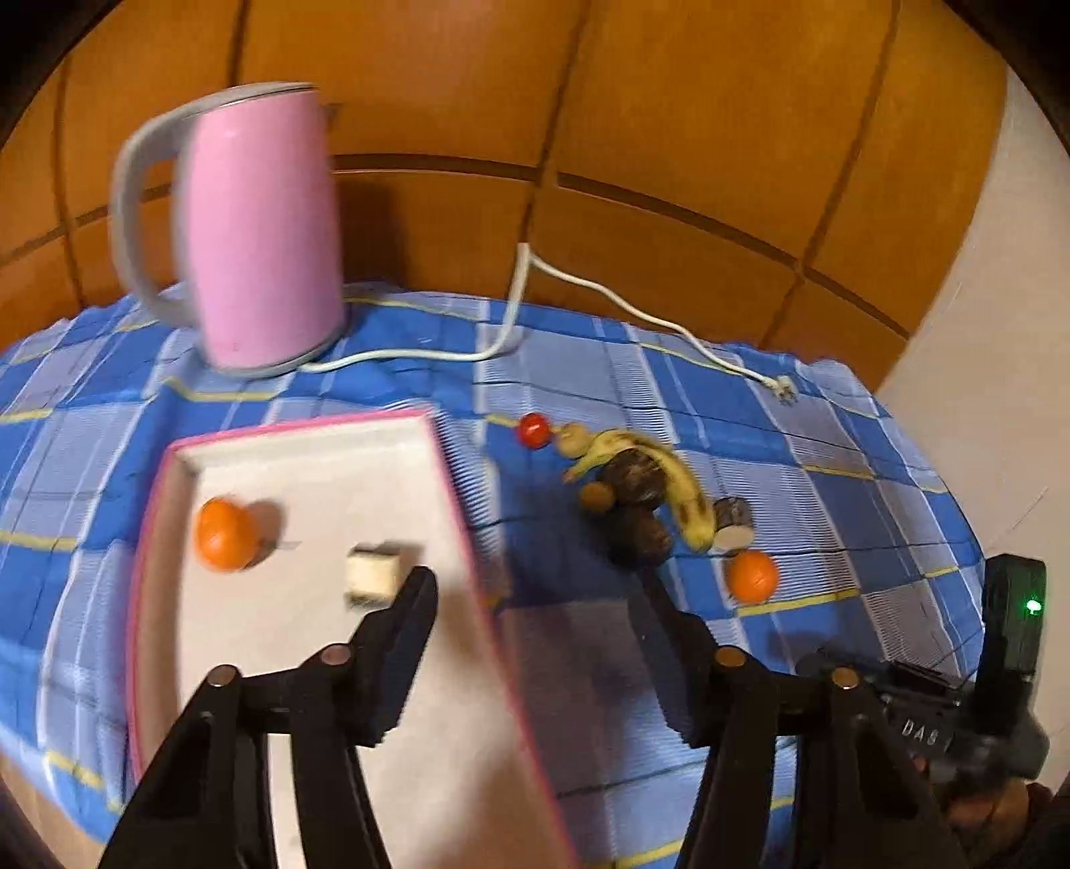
Q: Where along the depth axis is the red tomato seen at (533, 430), counting from the camera? [mm]
A: It's 292 mm away.
Q: How wide is the dark round fruit seen at (633, 474), so I know how far to open the claw? [mm]
A: Around 46 mm across.
Q: Next, the distance between the dark round fruit seen at (633, 474) and the red tomato seen at (533, 430). [mm]
A: Close to 77 mm.
